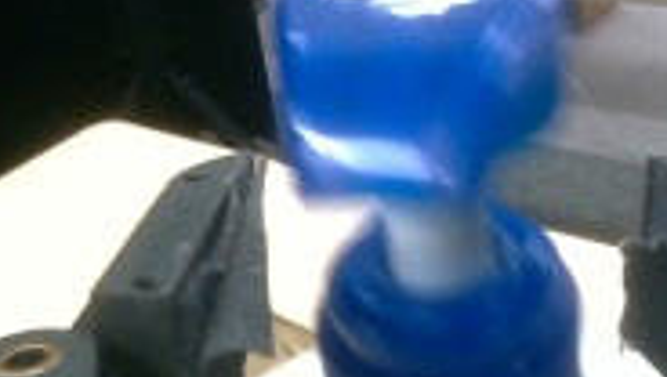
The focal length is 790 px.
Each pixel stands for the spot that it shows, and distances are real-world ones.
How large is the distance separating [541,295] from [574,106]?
179.5 cm

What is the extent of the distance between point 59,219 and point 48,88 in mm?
989

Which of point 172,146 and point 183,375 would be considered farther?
point 172,146

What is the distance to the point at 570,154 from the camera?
5.404 feet

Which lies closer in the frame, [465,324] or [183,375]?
[183,375]

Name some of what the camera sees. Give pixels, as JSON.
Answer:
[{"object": "blue pump", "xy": [425, 88]}]

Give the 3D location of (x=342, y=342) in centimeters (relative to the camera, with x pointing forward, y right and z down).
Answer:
(9.4, 0.1, 1.8)

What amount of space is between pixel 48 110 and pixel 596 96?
3.957 ft

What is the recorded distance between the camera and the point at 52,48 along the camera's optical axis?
147.4 cm

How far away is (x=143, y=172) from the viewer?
2.041 feet

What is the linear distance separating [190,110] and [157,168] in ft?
3.238

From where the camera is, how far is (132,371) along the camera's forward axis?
0.074m

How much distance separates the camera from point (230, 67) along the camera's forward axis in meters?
1.534

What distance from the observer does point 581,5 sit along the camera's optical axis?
2127 mm

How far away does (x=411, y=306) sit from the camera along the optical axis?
0.356 ft

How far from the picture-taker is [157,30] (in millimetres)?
1524

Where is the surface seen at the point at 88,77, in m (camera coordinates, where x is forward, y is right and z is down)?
(1.544, -0.471, -0.215)
